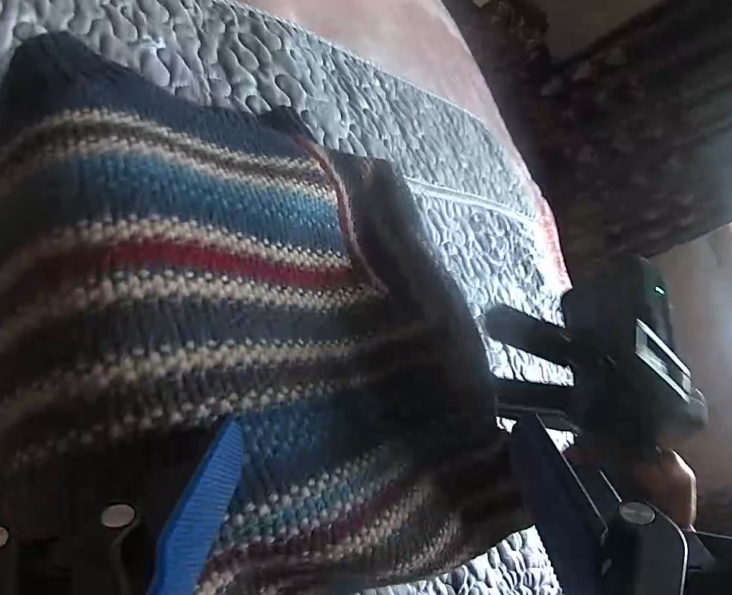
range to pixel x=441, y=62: 0.7 metres
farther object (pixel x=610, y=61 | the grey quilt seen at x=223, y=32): Pixel x=610, y=61
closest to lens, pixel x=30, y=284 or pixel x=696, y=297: Pixel x=30, y=284
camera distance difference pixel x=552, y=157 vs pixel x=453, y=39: 1.5 metres
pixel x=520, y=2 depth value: 1.7 metres
